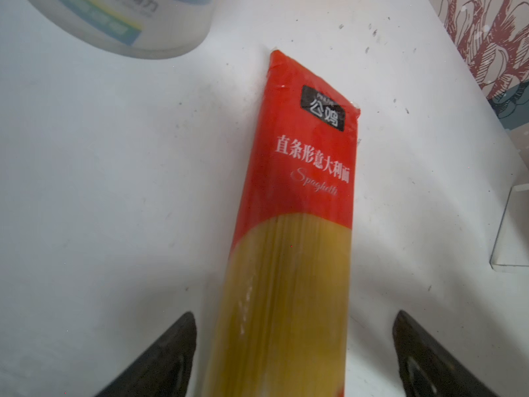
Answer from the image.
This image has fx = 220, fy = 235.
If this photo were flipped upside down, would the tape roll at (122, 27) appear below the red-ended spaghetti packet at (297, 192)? yes
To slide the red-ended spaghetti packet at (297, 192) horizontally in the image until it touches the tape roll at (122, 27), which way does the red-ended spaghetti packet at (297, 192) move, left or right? left
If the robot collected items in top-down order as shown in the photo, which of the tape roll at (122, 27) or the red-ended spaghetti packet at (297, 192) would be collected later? the red-ended spaghetti packet
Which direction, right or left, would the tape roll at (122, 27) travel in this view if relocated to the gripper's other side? right
